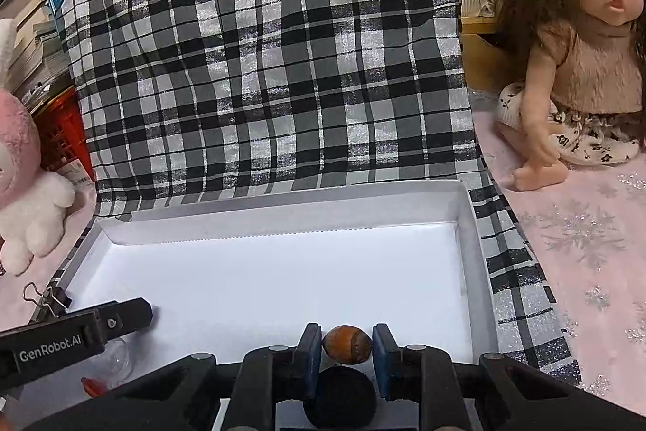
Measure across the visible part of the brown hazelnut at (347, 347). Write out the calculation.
Actual size ≈ 1.8 cm
Endpoints: (347, 325), (347, 364)
Size in the image = 364 − 325 = 39 px
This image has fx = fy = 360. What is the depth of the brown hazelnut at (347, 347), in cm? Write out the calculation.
Depth = focal length × actual size / size in the image = 360 × 1.8 / 39 = 16.6 cm
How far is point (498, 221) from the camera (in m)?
0.206
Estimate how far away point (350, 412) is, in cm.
14.4
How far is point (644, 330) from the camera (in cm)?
13.9
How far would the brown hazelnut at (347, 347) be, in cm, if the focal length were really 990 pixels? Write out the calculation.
Depth = focal length × actual size / size in the image = 990 × 1.8 / 39 = 45.7 cm
